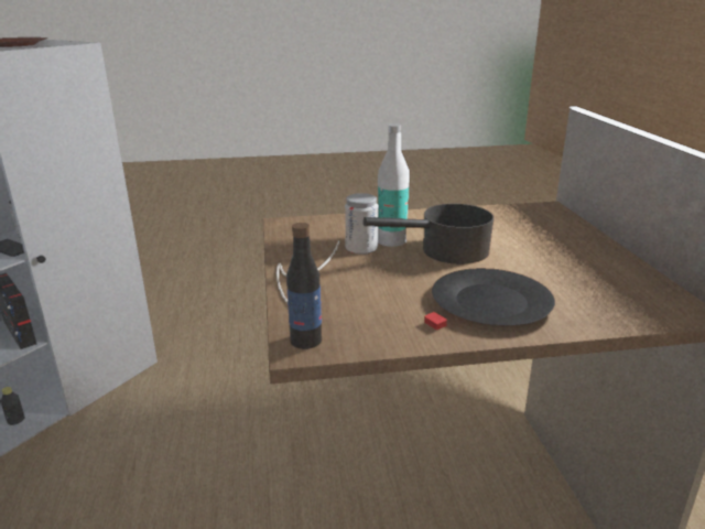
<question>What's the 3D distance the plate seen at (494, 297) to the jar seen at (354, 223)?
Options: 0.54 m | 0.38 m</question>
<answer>0.38 m</answer>
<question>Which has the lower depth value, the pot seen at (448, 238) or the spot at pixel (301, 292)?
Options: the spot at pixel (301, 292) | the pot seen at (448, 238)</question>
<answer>the spot at pixel (301, 292)</answer>
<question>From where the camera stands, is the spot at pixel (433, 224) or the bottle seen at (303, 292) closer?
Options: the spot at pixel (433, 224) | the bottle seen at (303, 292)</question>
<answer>the bottle seen at (303, 292)</answer>
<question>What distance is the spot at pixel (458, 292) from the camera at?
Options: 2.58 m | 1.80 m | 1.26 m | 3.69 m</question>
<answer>1.26 m</answer>
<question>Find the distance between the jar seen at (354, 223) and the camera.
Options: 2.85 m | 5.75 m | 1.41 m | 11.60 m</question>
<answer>1.41 m</answer>
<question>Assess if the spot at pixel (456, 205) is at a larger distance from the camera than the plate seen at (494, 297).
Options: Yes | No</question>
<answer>Yes</answer>
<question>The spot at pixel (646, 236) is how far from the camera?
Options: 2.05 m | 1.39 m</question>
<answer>1.39 m</answer>
